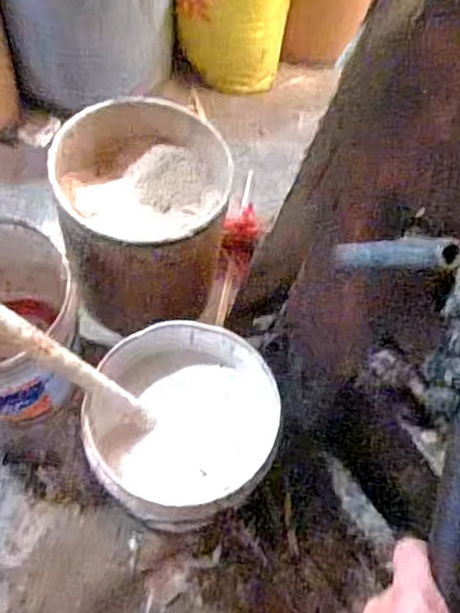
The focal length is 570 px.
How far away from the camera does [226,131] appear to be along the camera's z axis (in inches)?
63.33

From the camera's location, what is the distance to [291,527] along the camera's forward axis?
1.110m

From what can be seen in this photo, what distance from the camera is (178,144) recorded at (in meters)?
1.160

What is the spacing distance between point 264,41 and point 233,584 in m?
1.288

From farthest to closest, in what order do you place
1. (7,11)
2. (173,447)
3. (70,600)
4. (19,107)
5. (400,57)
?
(19,107) > (7,11) > (70,600) > (173,447) > (400,57)

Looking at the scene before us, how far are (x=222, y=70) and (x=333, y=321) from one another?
3.154ft

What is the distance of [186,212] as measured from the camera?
3.885ft

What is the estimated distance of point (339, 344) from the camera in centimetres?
92.4

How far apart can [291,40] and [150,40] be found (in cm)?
43.0

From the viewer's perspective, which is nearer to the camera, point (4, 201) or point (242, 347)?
point (242, 347)

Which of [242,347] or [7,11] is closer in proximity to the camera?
[242,347]

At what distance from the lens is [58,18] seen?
1.302m

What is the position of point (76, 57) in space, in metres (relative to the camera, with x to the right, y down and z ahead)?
(-0.384, -0.625, 1.394)

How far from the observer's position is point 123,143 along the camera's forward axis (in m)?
1.153

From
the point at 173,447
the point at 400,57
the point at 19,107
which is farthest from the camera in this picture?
the point at 19,107

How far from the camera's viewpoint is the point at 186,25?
58.67 inches

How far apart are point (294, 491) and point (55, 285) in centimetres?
63.0

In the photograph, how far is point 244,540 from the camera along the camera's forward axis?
110.7cm

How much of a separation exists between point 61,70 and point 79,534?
109.5cm

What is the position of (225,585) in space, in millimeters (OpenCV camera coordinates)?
(-10, 513, 1079)

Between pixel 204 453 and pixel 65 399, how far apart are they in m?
0.351

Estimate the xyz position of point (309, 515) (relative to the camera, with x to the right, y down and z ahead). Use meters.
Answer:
(0.148, 0.394, 1.110)

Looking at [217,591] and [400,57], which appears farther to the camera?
[217,591]
